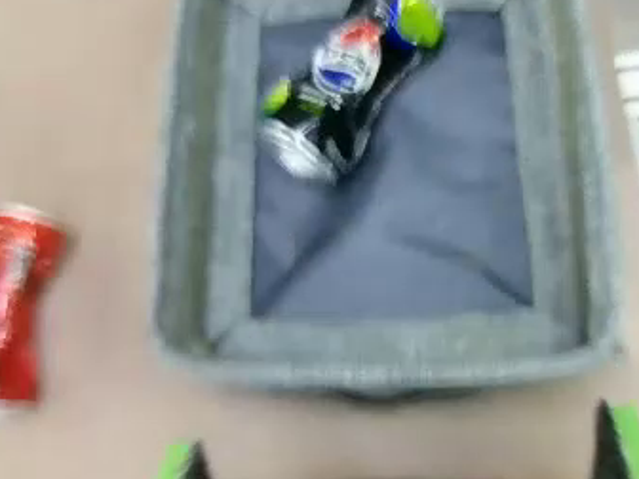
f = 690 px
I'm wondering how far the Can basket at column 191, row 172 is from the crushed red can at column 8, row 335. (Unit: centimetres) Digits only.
14.6
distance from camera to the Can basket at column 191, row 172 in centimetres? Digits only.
38.2
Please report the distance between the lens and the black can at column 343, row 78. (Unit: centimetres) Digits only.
37.9
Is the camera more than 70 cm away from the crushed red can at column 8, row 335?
No.
